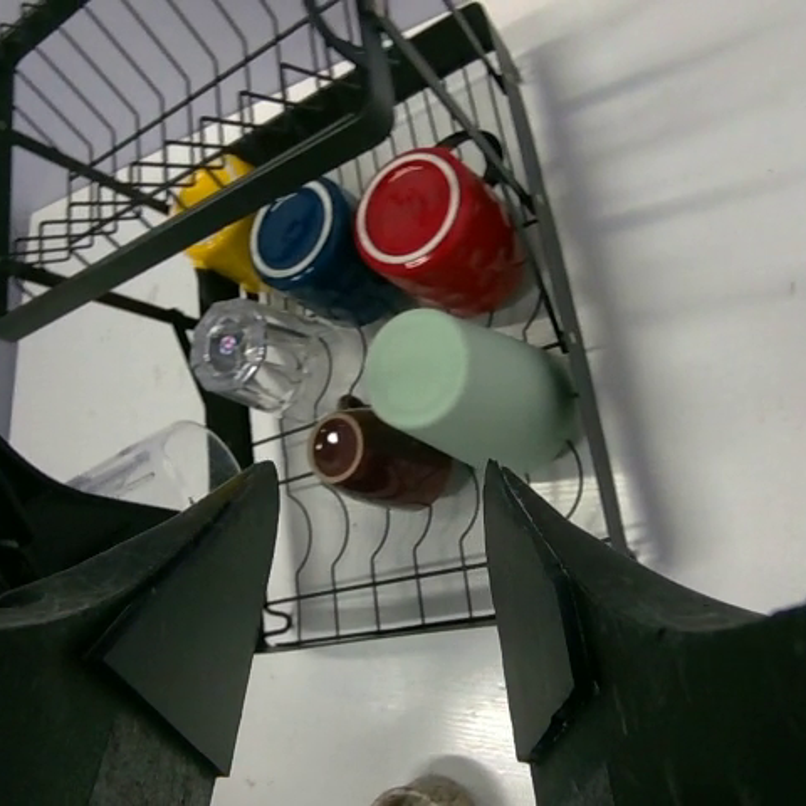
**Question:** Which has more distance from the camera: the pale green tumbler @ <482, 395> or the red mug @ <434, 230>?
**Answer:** red mug

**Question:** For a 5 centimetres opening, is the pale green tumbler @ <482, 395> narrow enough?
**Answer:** No.

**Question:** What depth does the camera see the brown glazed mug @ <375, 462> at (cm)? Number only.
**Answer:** 38.6

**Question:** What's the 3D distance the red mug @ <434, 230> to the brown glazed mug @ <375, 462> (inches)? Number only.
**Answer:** 5.4

